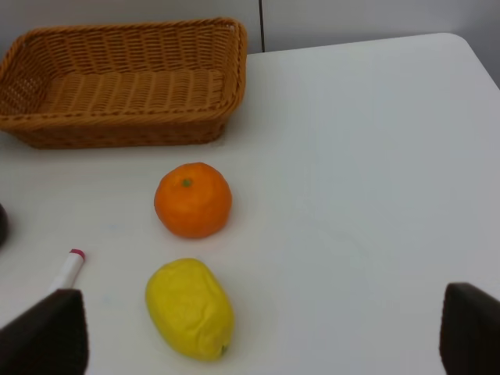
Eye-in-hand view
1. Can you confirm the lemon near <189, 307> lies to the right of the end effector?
no
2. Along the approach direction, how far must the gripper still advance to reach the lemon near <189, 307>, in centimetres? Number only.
18.9
